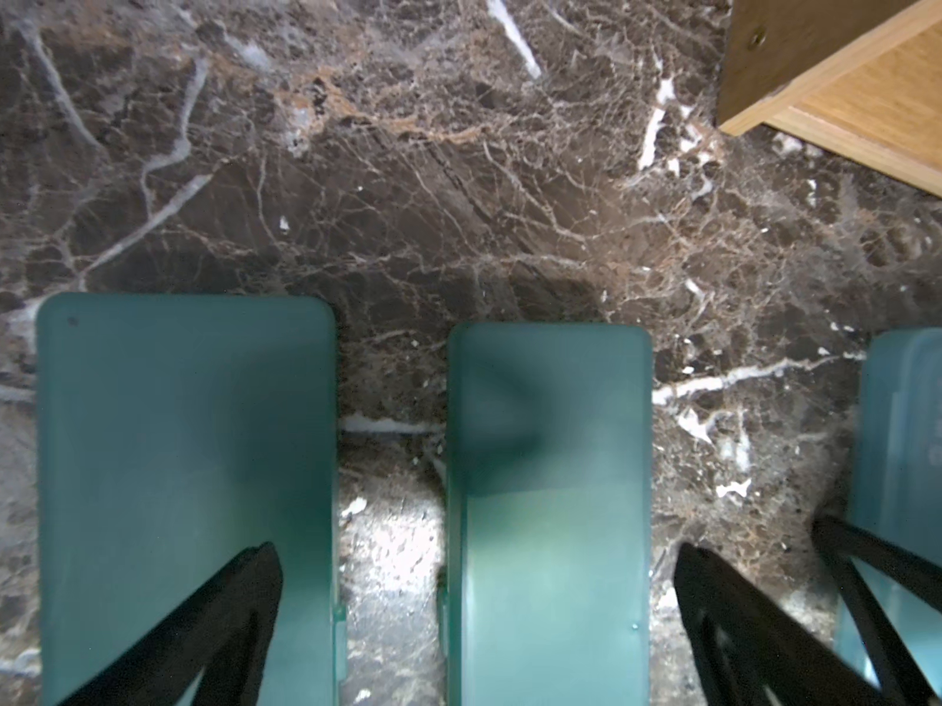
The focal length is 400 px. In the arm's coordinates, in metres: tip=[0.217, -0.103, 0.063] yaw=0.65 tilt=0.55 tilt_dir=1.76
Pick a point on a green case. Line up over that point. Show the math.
Green case: at (190, 388)
Where the gripper would land: (463, 521)
Offset right in the image ≈ -0.073 m
Offset up in the image ≈ 0.040 m
Image right, in the arm's axes = (cos(yaw), sin(yaw)) = (cos(0.65), sin(0.65)) = (0.796, 0.605)
Image up, in the arm's axes = (-sin(yaw), cos(yaw)) = (-0.605, 0.796)
Move = offset right * image right + offset up * image up = -0.073 * (0.796, 0.605) + 0.040 * (-0.605, 0.796) = (-0.082, -0.012) m
New position = tip + move = (0.217, -0.103) + (-0.082, -0.012) = (0.135, -0.115) m
Length of the move = sqrt((-0.082)^2 + (-0.012)^2) = 0.083 m
Lined up before moving (within 0.02 m)? 0.083 >= 0.02, so no
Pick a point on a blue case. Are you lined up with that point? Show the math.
Blue case: at (936, 380)
Where the gripper would land: (463, 521)
Offset right in the image ≈ 0.205 m
Offset up in the image ≈ 0.036 m
Image right, in the arm's axes = (cos(yaw), sin(yaw)) = (cos(0.65), sin(0.65)) = (0.796, 0.605)
Image up, in the arm's axes = (-sin(yaw), cos(yaw)) = (-0.605, 0.796)
Move = offset right * image right + offset up * image up = 0.205 * (0.796, 0.605) + 0.036 * (-0.605, 0.796) = (0.141, 0.153) m
New position = tip + move = (0.217, -0.103) + (0.141, 0.153) = (0.358, 0.050) m
Length of the move = sqrt(0.141^2 + 0.153^2) = 0.208 m
Lined up (within 0.02 m)? 0.208 >= 0.02, so no
